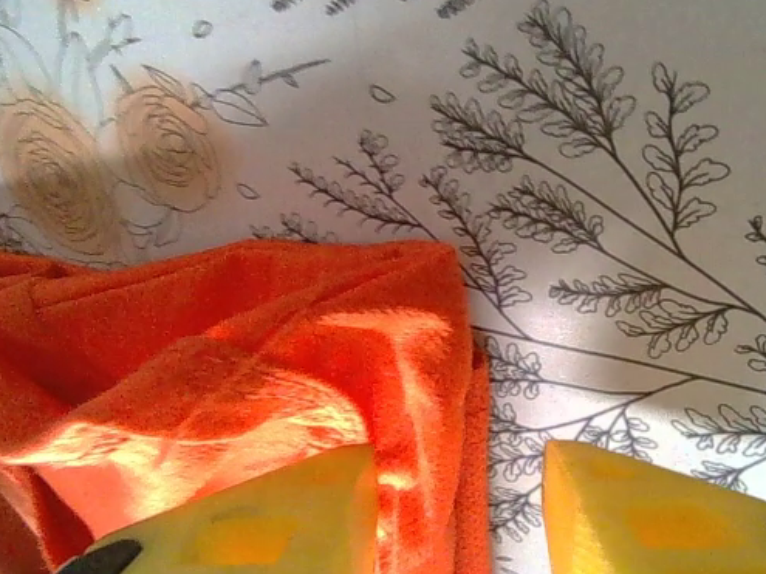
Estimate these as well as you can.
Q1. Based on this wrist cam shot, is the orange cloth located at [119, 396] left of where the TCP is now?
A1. Yes

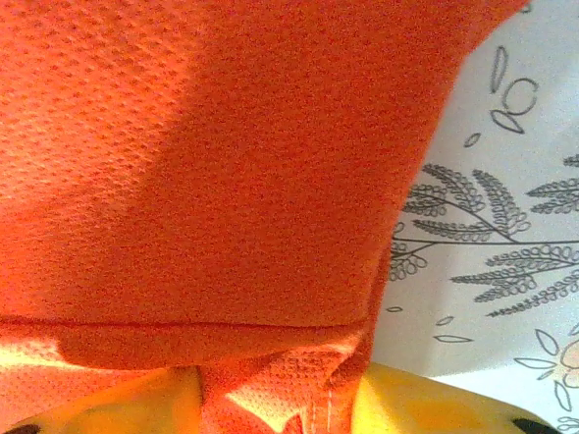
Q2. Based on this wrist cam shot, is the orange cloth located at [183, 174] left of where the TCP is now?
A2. Yes

